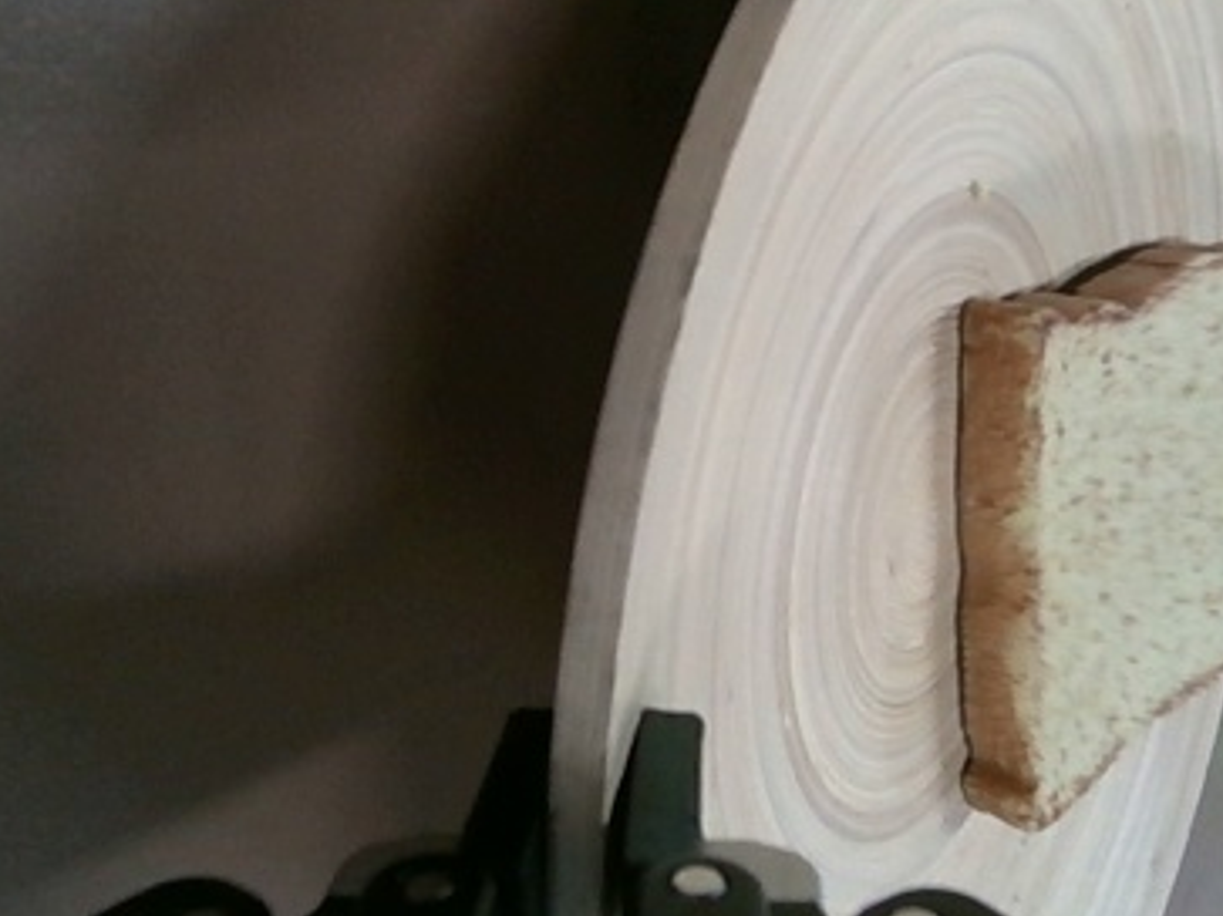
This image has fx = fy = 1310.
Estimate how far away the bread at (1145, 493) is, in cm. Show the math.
Actual size ≈ 11.1 cm
Edge pixels: (1145, 247), (1145, 725)
Size in the image = 725 − 247 = 478 px
Distance from the camera = focal length × actual size ÷ size in the image = 1310 × 11.1 ÷ 478 = 30.4 cm
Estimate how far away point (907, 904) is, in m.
0.115
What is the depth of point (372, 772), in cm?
19.7
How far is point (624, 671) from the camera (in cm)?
13.9
